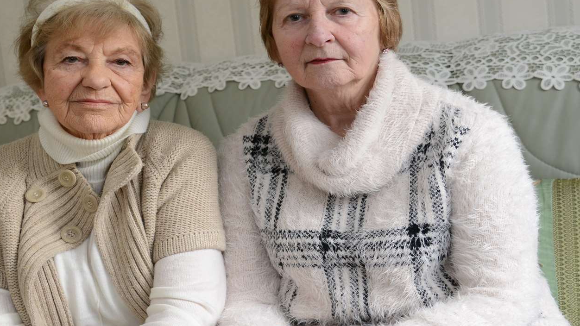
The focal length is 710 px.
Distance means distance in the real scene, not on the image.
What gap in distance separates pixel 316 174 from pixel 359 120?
0.13 m

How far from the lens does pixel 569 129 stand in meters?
1.66

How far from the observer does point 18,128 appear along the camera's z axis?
79.7 inches

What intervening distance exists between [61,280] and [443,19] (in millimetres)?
1326

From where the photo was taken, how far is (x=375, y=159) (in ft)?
4.16

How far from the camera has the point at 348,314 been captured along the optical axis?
4.28 ft

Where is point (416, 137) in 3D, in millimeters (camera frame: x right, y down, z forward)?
(224, -45, 1270)

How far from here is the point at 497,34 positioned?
6.15ft

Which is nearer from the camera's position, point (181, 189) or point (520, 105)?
point (181, 189)

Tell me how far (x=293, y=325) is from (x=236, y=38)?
116cm

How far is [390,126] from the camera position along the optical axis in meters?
1.29

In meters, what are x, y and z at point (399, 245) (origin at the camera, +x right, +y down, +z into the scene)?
(0.19, 0.15, 1.26)

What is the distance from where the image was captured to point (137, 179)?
4.49 feet

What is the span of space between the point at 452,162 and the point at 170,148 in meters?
0.54

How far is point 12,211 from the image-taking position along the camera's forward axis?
1.34 meters

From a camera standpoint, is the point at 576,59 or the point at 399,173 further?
the point at 576,59

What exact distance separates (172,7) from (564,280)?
145 cm

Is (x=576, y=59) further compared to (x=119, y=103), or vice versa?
(x=576, y=59)

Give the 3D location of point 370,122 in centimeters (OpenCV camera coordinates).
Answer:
(14, -7, 128)

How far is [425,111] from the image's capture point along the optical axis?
1.29 m

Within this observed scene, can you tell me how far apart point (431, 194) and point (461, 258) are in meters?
0.12
